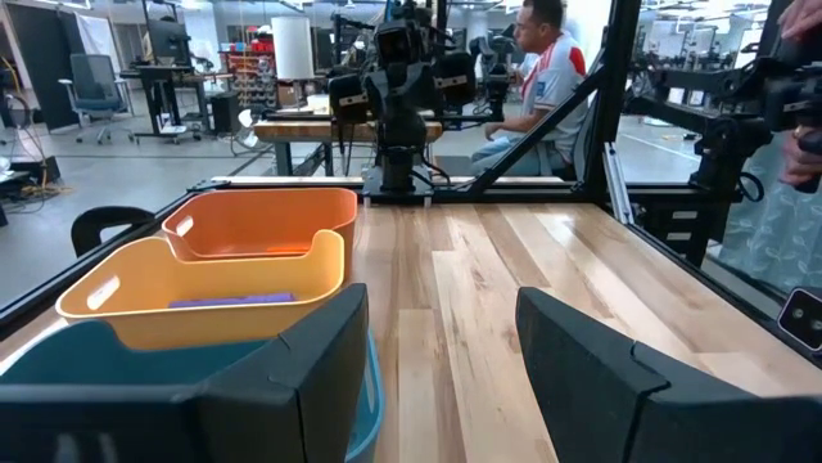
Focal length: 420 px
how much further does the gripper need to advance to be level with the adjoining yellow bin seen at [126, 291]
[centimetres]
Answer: 22.8 centimetres
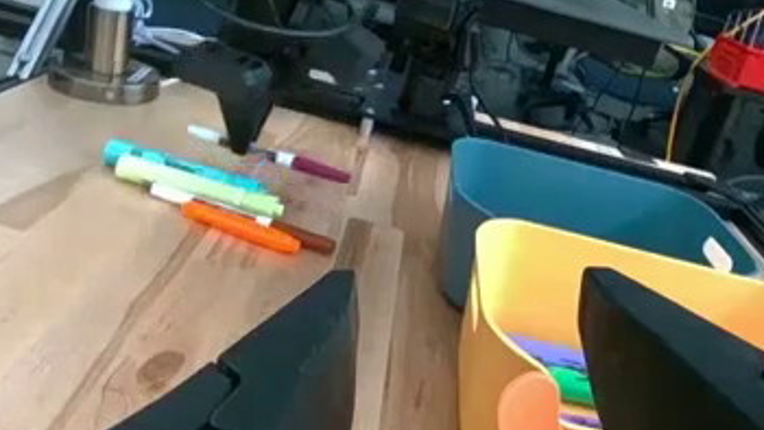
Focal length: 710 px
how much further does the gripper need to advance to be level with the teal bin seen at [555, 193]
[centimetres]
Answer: 38.1 centimetres
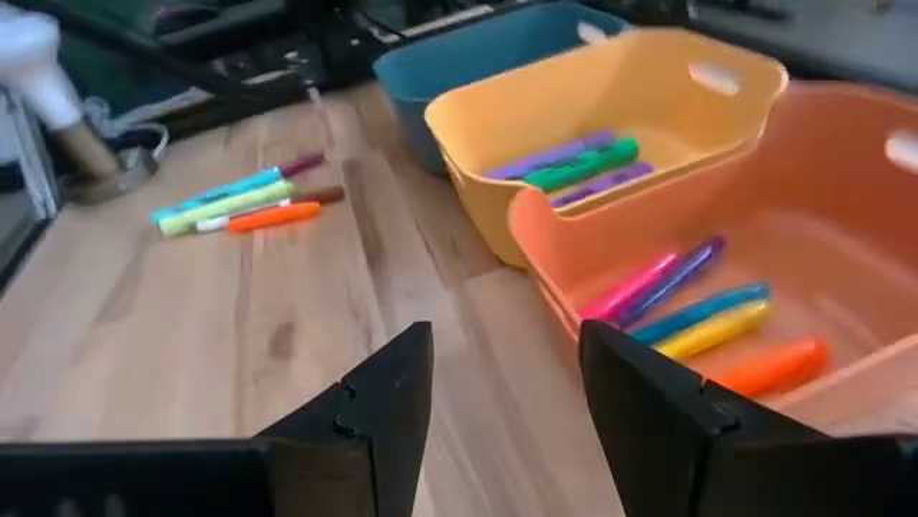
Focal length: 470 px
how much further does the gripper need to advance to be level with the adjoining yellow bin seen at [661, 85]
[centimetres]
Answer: 29.2 centimetres
